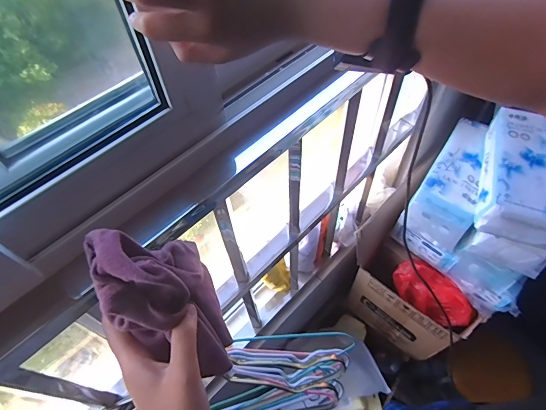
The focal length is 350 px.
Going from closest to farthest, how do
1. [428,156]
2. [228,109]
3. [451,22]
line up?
1. [451,22]
2. [228,109]
3. [428,156]

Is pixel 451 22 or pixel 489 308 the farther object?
pixel 489 308

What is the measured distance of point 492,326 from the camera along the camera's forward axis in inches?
52.60

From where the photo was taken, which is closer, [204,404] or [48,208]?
[204,404]

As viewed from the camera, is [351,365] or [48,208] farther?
[351,365]

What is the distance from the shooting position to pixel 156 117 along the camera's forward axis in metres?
0.334

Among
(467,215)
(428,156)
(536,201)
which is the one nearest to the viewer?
(536,201)

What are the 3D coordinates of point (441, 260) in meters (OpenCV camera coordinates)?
(0.403, 0.131, 0.842)

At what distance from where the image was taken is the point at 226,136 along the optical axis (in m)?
0.401

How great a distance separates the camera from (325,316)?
1.171 m

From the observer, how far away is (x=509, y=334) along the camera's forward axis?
1.310 metres

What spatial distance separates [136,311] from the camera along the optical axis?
237 mm

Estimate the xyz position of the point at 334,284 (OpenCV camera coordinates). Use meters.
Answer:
(0.196, 0.253, 1.119)

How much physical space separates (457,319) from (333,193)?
46.9 cm

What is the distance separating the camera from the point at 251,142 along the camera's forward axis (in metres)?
0.421

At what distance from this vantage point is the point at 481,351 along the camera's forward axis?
1.142 m

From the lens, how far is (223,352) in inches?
11.00

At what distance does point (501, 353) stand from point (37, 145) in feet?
4.504

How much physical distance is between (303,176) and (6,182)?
58.3 cm

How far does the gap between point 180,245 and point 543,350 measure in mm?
1489

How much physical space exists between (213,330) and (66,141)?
214 mm

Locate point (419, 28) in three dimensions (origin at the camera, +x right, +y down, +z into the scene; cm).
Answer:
(10.3, -12.4, 24.8)

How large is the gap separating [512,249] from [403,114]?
1.203 ft
